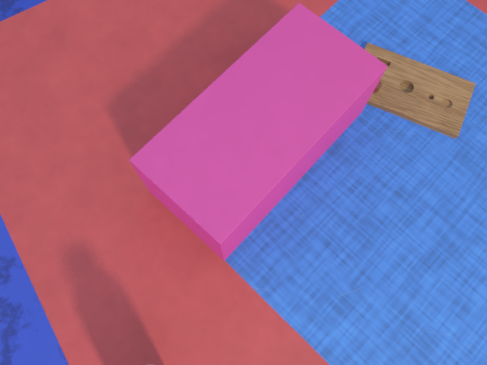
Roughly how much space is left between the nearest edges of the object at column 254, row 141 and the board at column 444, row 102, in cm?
0.6

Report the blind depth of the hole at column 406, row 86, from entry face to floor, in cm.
0.7

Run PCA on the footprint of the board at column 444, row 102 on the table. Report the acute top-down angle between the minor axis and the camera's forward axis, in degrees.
25

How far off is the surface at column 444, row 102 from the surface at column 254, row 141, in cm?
25.5

